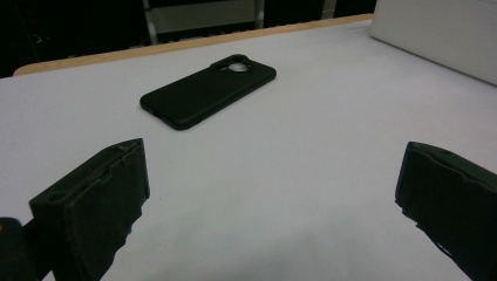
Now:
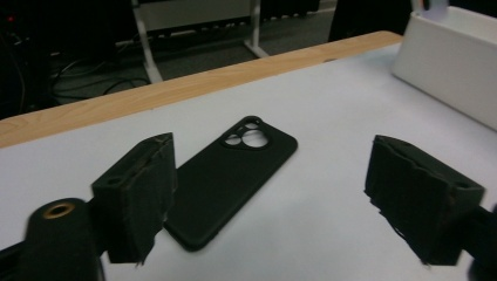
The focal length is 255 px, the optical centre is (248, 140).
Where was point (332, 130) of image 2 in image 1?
[308, 67]
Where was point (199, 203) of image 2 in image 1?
[188, 100]
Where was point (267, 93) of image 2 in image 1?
[255, 46]
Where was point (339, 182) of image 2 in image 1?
[308, 96]
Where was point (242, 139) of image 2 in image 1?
[228, 67]
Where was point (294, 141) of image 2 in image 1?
[273, 70]
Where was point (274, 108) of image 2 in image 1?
[260, 54]
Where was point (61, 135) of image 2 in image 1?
[78, 67]
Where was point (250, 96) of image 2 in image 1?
[240, 47]
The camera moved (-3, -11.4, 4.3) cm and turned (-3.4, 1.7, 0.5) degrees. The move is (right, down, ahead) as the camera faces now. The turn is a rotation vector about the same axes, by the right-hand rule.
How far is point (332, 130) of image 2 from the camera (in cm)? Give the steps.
Same point in image 1: (308, 67)
Lens distortion: small
Corrected for the turn = (308, 67) rotated by (3.4, -1.7, -0.5) degrees = (300, 50)
Disparity in y = 50 - 130 = -80 px
Pixels from centre = 50 - 140 = -90 px
Depth = (focal length * move down - pixels from centre * move ahead) / disparity = (255 * (-11.4) - (-90) * 4.3) / (-80) = (-2907 - (-387)) / (-80) = -2520 / (-80) = 31.5 cm
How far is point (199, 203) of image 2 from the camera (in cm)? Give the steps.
Same point in image 1: (188, 100)
Lens distortion: small
Corrected for the turn = (188, 100) rotated by (3.4, -1.7, -0.5) degrees = (179, 85)
Disparity in y = 85 - 203 = -118 px
Pixels from centre = 85 - 140 = -55 px
Depth = (focal length * move down - pixels from centre * move ahead) / disparity = (255 * (-11.4) - (-55) * 4.3) / (-118) = (-2907 - (-236.5)) / (-118) = -2670.5 / (-118) = 22.6 cm
